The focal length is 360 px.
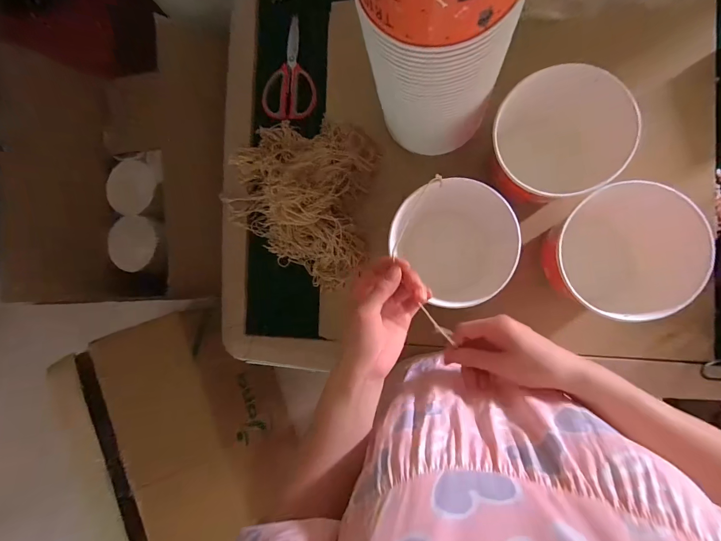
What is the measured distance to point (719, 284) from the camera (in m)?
0.513

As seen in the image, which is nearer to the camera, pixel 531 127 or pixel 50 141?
pixel 531 127

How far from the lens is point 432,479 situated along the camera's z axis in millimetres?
257

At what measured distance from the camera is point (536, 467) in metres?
0.265

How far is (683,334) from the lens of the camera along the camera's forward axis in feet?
1.705

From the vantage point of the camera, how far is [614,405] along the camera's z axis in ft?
1.025

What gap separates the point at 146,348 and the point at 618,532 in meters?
1.089

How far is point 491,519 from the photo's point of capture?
0.227m

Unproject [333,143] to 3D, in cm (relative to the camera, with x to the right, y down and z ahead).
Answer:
(-4.4, -20.2, 56.4)

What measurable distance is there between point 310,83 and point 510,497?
25.75 inches

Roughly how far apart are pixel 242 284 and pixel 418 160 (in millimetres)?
396

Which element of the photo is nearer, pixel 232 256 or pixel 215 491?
pixel 232 256

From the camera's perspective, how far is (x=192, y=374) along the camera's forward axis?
3.450ft

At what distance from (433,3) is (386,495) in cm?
37.8

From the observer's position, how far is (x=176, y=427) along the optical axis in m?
1.017

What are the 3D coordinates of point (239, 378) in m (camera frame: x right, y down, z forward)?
(-0.386, 0.342, 1.130)

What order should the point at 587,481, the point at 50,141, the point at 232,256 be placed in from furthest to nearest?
1. the point at 50,141
2. the point at 232,256
3. the point at 587,481

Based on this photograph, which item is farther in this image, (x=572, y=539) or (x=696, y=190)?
(x=696, y=190)

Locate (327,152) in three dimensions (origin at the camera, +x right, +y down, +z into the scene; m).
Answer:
(-0.053, -0.186, 0.562)

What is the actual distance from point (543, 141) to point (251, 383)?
3.431 ft

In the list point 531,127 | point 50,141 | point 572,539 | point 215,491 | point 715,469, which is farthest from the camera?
point 215,491

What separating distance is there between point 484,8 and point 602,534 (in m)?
0.385

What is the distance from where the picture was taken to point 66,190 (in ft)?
3.182
